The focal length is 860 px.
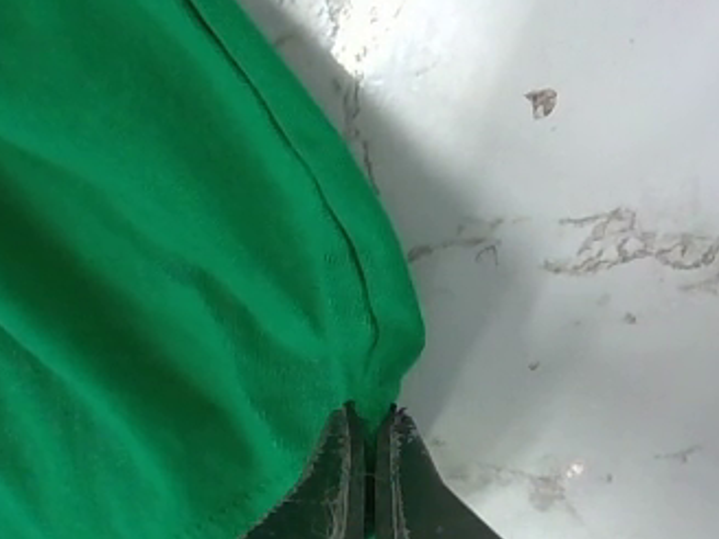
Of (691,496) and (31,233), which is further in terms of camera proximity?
(31,233)

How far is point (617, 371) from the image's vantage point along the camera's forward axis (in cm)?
15.6

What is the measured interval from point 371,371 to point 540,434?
36 millimetres

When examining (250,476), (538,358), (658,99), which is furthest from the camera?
(250,476)

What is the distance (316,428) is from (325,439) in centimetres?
4.6

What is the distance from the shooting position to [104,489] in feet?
0.66

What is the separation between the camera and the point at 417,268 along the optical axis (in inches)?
6.54

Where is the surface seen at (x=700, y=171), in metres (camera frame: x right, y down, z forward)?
(0.056, -0.016, 0.141)

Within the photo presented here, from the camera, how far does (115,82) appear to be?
0.17 m

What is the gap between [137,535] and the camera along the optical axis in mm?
200

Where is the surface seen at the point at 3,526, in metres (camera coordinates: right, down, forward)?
(-0.092, 0.066, 0.219)

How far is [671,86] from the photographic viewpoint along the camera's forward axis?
139 mm

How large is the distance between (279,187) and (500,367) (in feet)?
0.18

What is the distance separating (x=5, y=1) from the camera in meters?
0.18

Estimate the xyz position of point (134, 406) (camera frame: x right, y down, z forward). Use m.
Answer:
(-0.049, 0.030, 0.188)

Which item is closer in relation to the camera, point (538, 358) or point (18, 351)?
point (538, 358)

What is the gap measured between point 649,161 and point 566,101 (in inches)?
0.68

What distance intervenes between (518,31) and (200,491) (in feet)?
0.38

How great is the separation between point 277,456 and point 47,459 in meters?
0.06

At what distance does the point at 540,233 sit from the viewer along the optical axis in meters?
0.15

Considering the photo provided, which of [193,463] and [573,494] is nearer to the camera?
[573,494]

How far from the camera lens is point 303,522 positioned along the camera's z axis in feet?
0.31

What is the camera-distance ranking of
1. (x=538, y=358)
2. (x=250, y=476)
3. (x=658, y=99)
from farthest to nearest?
(x=250, y=476), (x=538, y=358), (x=658, y=99)
